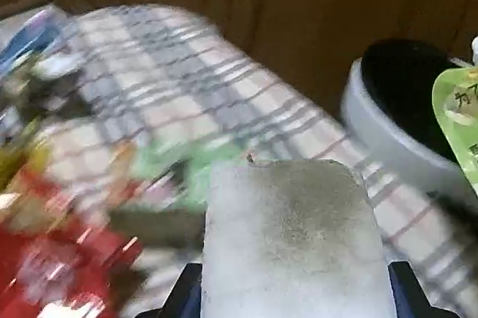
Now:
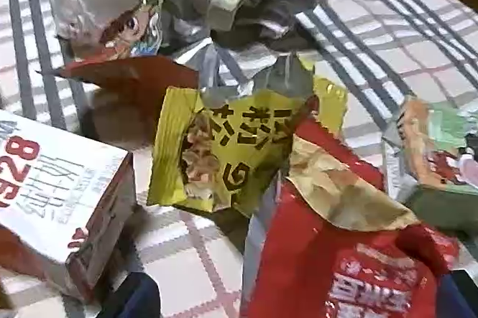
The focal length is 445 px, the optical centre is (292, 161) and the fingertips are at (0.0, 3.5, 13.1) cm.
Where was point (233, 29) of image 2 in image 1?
[30, 108]
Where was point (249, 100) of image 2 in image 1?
out of view
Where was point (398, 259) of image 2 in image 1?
[54, 254]
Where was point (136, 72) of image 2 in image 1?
out of view
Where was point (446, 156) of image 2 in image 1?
[139, 184]
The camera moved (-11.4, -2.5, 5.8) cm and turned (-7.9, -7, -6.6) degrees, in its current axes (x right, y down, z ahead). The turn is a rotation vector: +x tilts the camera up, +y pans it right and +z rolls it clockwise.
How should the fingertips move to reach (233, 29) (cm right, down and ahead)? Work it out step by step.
Same point in image 1: (30, 108)
Lens distortion: too large to triangulate
Depth ≈ 23.2 cm
Right of the camera ≈ -3.2 cm
Down from the camera ≈ -7.2 cm
From the fingertips = (right, down, depth) − fingertips = (-3.2, -7.2, 23.2) − (0.0, 3.5, 13.1) = (-3.2, -10.7, 10.1) cm
Between the fingers? no
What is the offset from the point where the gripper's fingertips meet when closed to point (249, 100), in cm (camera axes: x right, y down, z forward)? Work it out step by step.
Same point in image 1: out of view, so can't triangulate
Depth ≈ 13.3 cm
Right of the camera = (x − centre x) × depth ÷ focal length = (249 − 292) × 13.3 ÷ 445 = -1.3 cm
Down from the camera = (y − centre y) × depth ÷ focal length = (100 − 161) × 13.3 ÷ 445 = -1.8 cm
From the fingertips = (right, down, depth) − fingertips = (-1.3, -1.8, 13.3) − (0.0, 3.5, 13.1) = (-1.3, -5.3, 0.2) cm
Between the fingers? no
